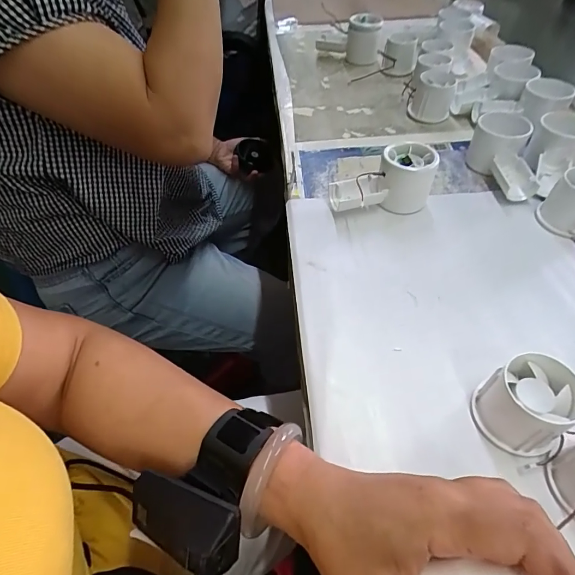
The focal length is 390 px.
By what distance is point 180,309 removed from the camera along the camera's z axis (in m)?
0.61

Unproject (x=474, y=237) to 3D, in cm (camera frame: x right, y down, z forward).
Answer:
(19.3, -5.2, 40.6)

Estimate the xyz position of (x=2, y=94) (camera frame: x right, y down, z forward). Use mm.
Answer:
(-276, -187, 381)

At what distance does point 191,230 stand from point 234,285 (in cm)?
11.4

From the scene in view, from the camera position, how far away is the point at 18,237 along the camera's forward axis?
50.8 centimetres

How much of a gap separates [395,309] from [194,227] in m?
0.42

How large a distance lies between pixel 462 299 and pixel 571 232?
0.519 ft

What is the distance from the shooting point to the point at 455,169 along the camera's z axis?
0.49 m

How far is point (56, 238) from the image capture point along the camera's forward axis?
0.52m

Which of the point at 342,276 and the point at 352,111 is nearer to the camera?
the point at 342,276

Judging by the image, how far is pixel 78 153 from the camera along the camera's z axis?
454mm

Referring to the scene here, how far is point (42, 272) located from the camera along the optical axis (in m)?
0.55

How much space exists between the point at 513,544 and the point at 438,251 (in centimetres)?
27.4

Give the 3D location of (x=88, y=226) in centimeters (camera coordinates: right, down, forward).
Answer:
(-26.3, -8.0, 51.9)

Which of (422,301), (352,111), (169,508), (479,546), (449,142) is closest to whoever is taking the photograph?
(479,546)

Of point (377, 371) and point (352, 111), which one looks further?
point (352, 111)

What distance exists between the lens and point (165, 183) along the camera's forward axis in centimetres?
54.0

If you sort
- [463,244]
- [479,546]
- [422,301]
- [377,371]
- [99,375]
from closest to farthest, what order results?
[479,546] → [99,375] → [377,371] → [422,301] → [463,244]

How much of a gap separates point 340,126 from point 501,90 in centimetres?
23.1

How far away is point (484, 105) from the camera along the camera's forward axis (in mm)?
551

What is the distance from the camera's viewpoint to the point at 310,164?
50.6cm

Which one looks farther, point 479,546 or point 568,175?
point 568,175

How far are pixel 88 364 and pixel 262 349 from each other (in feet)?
1.36
